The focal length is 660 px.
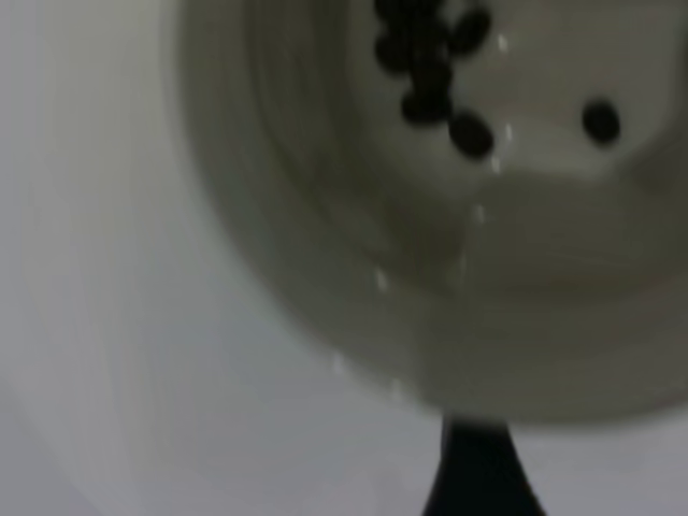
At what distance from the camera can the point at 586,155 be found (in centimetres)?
17.3

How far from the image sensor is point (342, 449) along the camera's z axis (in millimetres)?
249

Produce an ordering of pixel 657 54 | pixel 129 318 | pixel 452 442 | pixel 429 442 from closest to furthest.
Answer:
pixel 452 442
pixel 657 54
pixel 429 442
pixel 129 318

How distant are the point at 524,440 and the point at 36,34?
0.206 meters

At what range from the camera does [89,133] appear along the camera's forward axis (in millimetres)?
224

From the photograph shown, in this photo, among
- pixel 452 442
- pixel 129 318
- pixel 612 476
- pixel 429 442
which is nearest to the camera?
pixel 452 442

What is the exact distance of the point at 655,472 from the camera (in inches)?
8.03

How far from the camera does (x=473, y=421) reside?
10.5 cm

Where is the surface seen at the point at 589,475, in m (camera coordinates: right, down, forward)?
(0.076, 0.068, 0.214)

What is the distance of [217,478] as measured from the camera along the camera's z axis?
0.931 feet

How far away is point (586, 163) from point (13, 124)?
0.628 ft

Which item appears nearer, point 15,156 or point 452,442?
point 452,442

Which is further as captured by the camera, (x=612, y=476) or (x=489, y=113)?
(x=612, y=476)

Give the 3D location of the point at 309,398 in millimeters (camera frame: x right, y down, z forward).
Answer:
(-16, 49, 243)

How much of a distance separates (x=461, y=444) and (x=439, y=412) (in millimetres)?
130

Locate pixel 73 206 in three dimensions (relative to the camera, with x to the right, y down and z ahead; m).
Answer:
(-0.101, -0.021, 0.241)

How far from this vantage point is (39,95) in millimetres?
224

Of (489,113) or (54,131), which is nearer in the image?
(489,113)

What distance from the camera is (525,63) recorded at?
16.9 centimetres

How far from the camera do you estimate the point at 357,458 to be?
0.816ft

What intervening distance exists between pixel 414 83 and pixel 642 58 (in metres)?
0.057

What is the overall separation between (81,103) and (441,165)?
4.78 inches

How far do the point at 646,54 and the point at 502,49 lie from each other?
0.034 m
